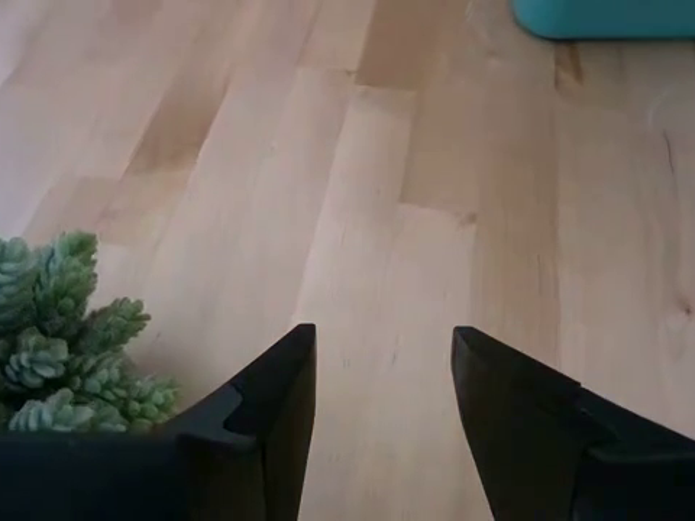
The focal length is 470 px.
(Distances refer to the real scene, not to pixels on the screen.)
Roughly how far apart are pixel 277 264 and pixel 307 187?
58 mm

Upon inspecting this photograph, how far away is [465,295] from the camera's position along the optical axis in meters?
0.26

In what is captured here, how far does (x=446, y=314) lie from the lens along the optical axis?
0.26m

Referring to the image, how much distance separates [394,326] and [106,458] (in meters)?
0.23

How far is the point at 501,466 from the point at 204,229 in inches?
9.68

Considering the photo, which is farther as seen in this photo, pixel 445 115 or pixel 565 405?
pixel 445 115

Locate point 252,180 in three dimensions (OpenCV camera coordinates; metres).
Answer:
(-0.063, -0.053, 0.307)

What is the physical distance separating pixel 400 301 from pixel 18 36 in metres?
0.41

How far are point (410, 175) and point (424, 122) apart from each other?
4.7 centimetres

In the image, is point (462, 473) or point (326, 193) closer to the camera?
point (462, 473)

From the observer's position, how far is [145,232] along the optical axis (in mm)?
292

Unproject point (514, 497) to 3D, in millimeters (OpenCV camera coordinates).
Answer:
(27, 39, 77)

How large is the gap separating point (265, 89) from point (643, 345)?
0.29 m

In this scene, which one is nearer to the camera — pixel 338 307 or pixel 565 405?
pixel 565 405

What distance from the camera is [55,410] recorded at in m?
0.13

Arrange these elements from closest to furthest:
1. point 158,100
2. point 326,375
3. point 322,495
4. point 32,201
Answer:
1. point 322,495
2. point 326,375
3. point 32,201
4. point 158,100

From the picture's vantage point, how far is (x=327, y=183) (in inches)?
11.93

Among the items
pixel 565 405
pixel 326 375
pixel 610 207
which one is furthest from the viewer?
pixel 610 207

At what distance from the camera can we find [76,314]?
15.9 cm

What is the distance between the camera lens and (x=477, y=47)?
35.7cm

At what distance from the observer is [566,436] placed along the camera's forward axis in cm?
6.2

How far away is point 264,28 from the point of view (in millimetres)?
382

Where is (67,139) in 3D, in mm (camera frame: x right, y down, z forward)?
(-206, -89, 335)
